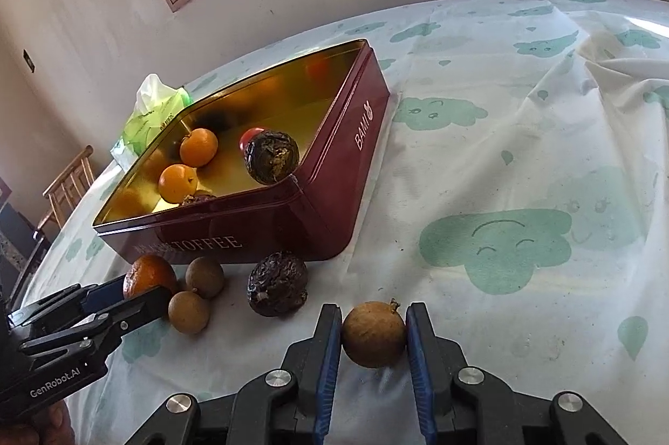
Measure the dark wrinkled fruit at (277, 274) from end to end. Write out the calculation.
Real size ≈ 2.9 cm
Endpoints: (277, 252), (277, 315)
Size in pixels = 315 − 252 = 63 px
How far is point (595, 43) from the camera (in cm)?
19.1
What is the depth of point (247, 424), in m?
0.060
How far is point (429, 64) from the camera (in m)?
0.274
